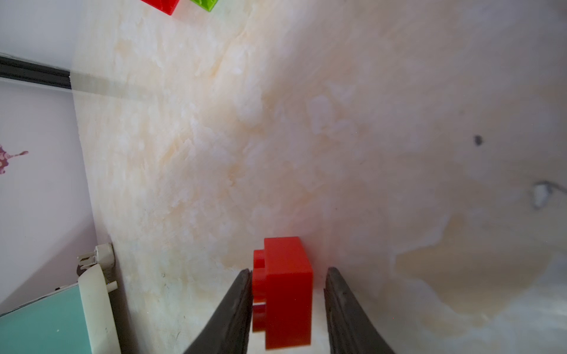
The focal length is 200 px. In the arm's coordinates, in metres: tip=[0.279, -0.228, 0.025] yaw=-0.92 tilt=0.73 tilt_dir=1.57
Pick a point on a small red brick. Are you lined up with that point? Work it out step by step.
Small red brick: at (286, 291)
Where the gripper would land if lowered straight down: (286, 281)
Gap right in the picture ≈ 0.009 m
Gap up in the picture ≈ 0.005 m, ignoring height (the point only appears below the landing spot because of the viewpoint)
Picture right, in the arm's axes = (cos(yaw), sin(yaw)) = (cos(-0.92), sin(-0.92)) = (0.606, -0.796)
Picture up, in the arm's axes = (-sin(yaw), cos(yaw)) = (0.796, 0.606)
Move = gap right × picture right + gap up × picture up = 0.009 × (0.606, -0.796) + 0.005 × (0.796, 0.606) = (0.009, -0.004) m
Target = tip + move = (0.279, -0.228) + (0.009, -0.004) = (0.288, -0.232) m
Distance to move = √(0.009² + (-0.004)²) = 0.010 m
Lined up (within 0.02 m)? 0.010 < 0.02, so yes
